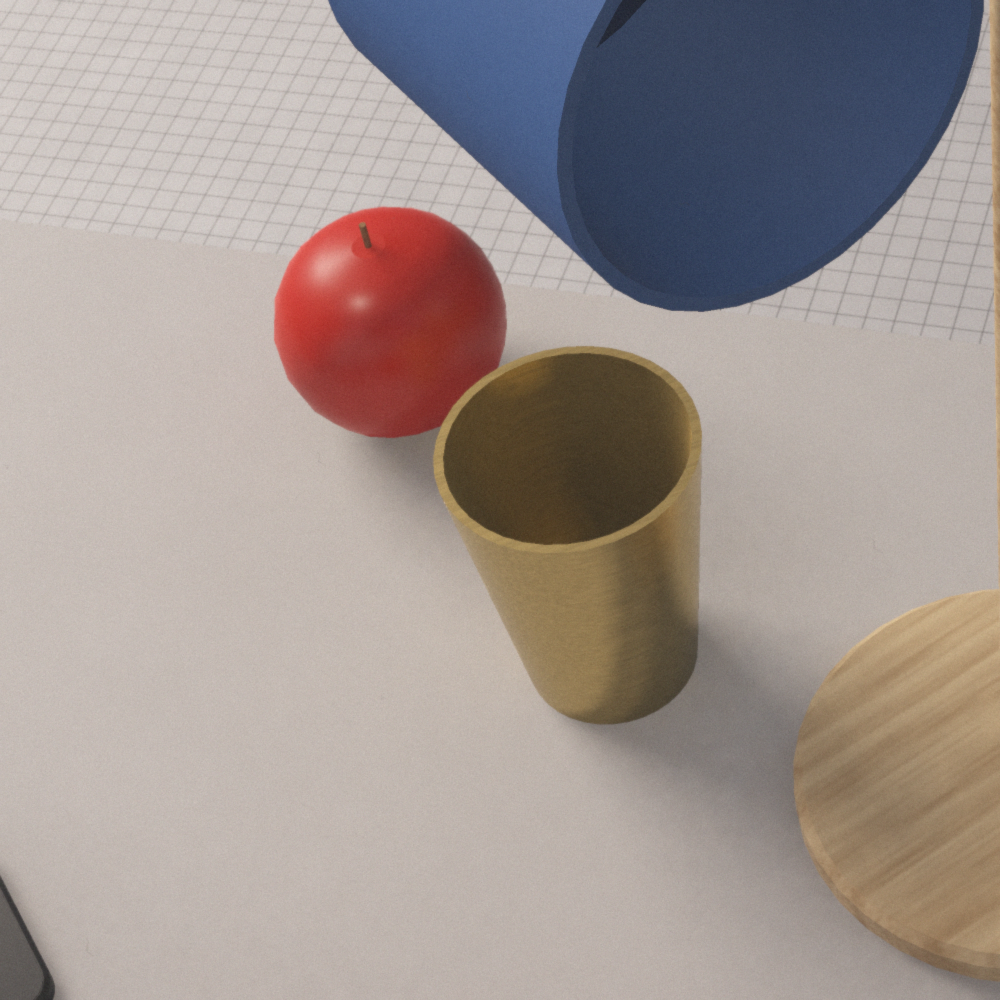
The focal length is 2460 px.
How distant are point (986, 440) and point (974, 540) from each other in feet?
0.144

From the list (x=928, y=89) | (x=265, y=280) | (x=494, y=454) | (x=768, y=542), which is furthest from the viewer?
(x=265, y=280)

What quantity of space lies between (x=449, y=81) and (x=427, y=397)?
41.0cm

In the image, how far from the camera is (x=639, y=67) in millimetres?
510

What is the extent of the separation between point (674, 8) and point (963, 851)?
31.7 centimetres

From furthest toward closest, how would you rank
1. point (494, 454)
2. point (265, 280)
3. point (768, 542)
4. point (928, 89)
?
point (265, 280), point (768, 542), point (494, 454), point (928, 89)

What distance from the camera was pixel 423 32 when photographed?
1.454 feet

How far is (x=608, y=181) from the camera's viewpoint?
1.590 ft

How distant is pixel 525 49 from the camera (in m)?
0.414

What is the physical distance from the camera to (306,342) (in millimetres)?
846

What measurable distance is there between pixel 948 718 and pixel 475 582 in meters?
0.174

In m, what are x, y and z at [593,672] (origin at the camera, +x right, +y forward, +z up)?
(0.029, 0.768, -0.054)

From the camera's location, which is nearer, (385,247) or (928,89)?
(928,89)

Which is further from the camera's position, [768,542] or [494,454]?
[768,542]

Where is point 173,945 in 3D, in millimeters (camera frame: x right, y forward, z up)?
(-103, 771, -140)

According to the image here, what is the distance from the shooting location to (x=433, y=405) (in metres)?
0.852

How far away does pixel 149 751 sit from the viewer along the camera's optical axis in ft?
2.692

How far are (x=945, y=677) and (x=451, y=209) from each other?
1472mm

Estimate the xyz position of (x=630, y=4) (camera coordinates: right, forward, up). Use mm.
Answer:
(27, 517, 104)

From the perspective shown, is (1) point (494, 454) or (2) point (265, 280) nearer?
(1) point (494, 454)

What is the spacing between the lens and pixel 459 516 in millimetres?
723

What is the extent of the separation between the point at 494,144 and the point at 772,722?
1.269 feet

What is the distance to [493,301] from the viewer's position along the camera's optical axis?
0.858 meters
